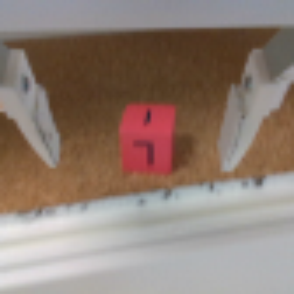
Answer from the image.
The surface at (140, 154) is 3 centimetres above the table.
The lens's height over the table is 19 centimetres.
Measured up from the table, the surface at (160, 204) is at 0 centimetres.
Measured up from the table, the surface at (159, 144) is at 4 centimetres.
